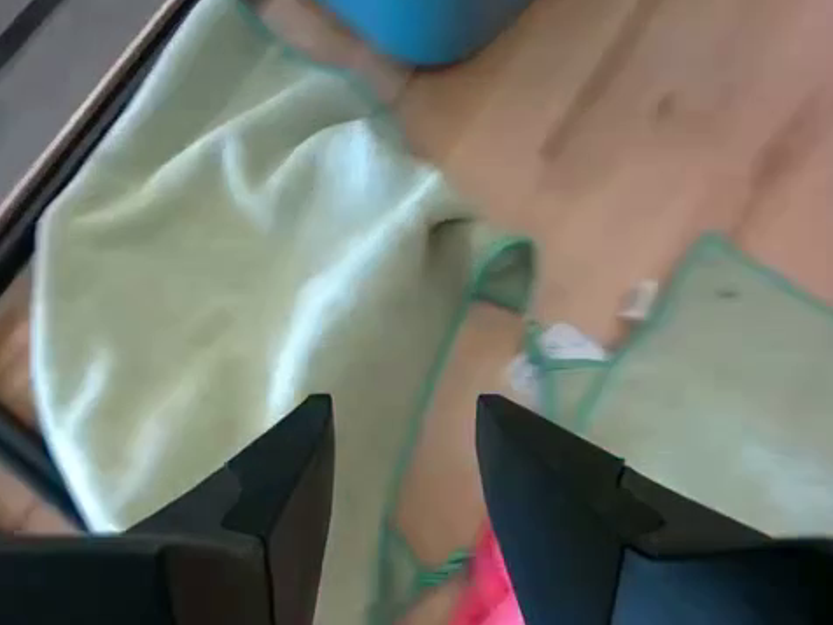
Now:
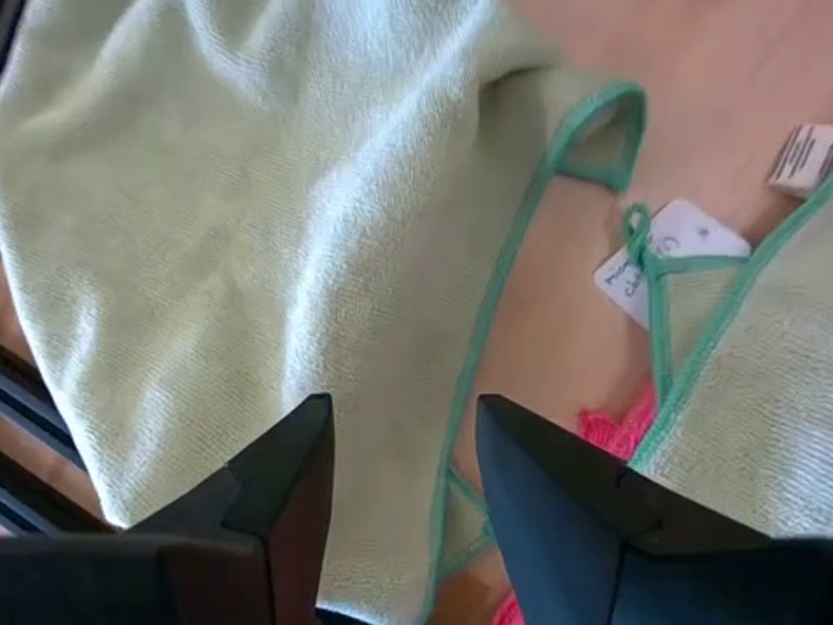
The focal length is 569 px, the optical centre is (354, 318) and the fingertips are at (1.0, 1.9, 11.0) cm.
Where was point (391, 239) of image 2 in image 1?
[359, 322]
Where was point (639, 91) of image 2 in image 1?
[531, 242]
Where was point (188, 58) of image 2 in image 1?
[218, 190]
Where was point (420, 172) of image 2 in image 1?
[384, 277]
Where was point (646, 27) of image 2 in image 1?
[537, 206]
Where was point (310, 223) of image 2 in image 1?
[295, 311]
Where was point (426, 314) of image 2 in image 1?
[381, 383]
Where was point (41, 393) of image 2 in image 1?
[32, 438]
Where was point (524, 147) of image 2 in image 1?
[455, 272]
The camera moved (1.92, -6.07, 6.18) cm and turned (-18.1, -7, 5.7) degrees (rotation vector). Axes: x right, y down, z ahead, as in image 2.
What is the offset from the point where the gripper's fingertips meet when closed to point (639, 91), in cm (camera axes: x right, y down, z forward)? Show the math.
In image 1: (531, 242)
Lens distortion: small
Corrected for the turn = (531, 242) rotated by (18.1, 7, -5.7) degrees = (616, 10)
Parallax in y = 10 − 91 = -81 px
Pixels from centre = 10 − 318 = -308 px
Depth = (focal length × move down − pixels from centre × move ahead) / parallax = (569 × (-6.07) − (-308) × 6.18) / (-81) = (-3453.83 − (-1903.44)) / (-81) = -1550.39 / (-81) = 19.1 cm
Right of the camera ≈ 9.7 cm
Down from the camera ≈ -7.7 cm
From the fingertips = (right, down, depth) − fingertips = (9.7, -7.7, 19.1) − (1.0, 1.9, 11.0) = (8.7, -9.6, 8.1) cm
Between the fingers? no
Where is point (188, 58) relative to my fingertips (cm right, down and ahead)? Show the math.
In image 1: (218, 190)
Lens distortion: small
Corrected for the turn = (218, 190) rotated by (18.1, 7, -5.7) degrees = (255, -1)
Parallax in x = 255 − 188 = 67 px
Pixels from centre = 255 − 354 = -99 px
Depth = (focal length × move right − pixels from centre × move ahead) / parallax = (569 × 1.92 − (-99) × 6.18) / 67 = (1092.48 − (-611.82)) / 67 = 1704.3 / 67 = 25.4 cm
Right of the camera = (x − centre x) × depth / focal length = (188 − 354) × 25.4 / 569 = -7.4 cm
Down from the camera = (y − centre y) × depth / focal length = (58 − 318) × 25.4 / 569 = -11.6 cm
From the fingertips = (right, down, depth) − fingertips = (-7.4, -11.6, 25.4) − (1.0, 1.9, 11.0) = (-8.4, -13.5, 14.4) cm
Between the fingers? no
